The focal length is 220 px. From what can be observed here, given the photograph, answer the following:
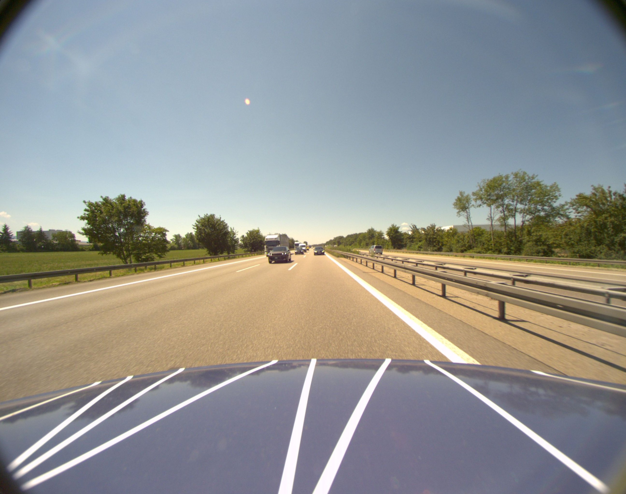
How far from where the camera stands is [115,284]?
38.5 ft

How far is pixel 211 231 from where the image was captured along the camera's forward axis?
124 ft

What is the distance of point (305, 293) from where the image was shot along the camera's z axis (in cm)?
771

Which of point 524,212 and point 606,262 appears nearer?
point 606,262

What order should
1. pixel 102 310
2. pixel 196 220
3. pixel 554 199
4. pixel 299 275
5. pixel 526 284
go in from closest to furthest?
1. pixel 526 284
2. pixel 102 310
3. pixel 299 275
4. pixel 554 199
5. pixel 196 220

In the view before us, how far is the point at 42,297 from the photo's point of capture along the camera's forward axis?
8710 millimetres

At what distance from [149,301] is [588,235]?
33744 millimetres

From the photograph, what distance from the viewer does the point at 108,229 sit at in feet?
66.3

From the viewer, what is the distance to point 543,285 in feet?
18.7

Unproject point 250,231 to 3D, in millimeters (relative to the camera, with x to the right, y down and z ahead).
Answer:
(-17398, -4983, 59883)

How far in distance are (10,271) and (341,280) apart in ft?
146

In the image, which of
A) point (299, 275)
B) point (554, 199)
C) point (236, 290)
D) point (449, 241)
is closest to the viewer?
point (236, 290)

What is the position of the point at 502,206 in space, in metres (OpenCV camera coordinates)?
(25.27, -5.80, 29.56)

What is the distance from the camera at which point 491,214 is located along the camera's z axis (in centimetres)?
3277

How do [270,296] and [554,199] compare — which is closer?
[270,296]

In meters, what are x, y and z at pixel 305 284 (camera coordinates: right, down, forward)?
(-0.36, 1.52, 9.45)

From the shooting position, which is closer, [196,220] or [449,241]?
[196,220]

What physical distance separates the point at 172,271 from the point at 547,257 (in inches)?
1347

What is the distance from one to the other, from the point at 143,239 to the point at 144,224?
383 cm

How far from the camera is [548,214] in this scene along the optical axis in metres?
27.4

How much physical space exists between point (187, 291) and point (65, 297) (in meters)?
4.52

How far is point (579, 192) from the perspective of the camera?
2152 cm

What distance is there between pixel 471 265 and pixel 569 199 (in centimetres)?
1456
